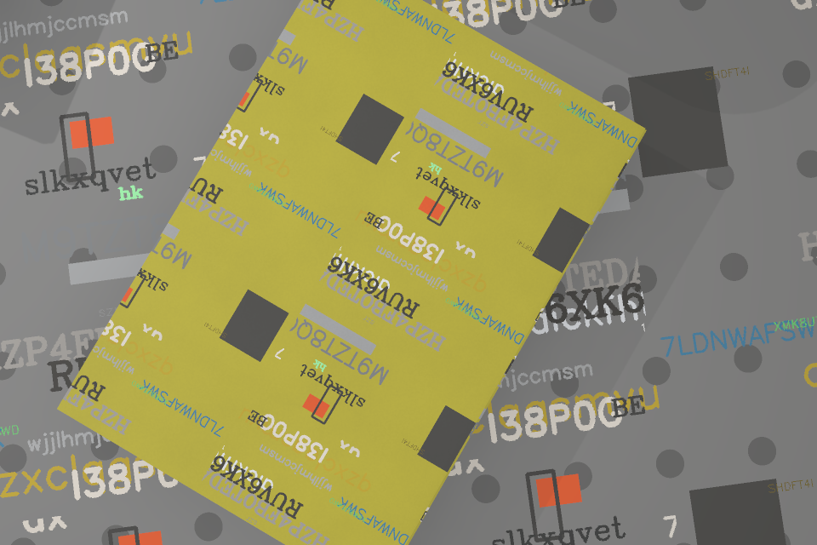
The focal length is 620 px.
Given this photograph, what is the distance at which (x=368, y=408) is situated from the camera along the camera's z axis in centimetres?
23.1

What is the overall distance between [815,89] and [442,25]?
0.519 ft

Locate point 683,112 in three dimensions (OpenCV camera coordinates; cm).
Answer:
(11.4, -6.6, 25.6)

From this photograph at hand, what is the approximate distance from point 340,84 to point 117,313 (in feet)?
0.40

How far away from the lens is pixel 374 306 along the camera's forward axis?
232 millimetres

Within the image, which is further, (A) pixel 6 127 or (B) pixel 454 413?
(A) pixel 6 127

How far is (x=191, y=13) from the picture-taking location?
0.844 feet

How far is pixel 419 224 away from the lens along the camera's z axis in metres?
0.23

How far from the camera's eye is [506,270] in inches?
9.17

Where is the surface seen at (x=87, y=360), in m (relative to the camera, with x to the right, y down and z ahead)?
(-0.121, 0.033, 0.232)

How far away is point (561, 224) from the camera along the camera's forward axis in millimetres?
233

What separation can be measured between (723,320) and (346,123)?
6.76 inches

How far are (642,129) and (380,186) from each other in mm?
102

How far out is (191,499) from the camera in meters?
0.25

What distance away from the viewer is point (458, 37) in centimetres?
23.6

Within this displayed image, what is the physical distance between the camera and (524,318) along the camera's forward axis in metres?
0.23

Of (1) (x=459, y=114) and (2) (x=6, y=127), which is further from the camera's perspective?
(2) (x=6, y=127)

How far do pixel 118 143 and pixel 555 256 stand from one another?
18.3 cm

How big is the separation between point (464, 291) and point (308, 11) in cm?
12.2

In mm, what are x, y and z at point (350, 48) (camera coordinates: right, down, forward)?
(-22, -85, 236)
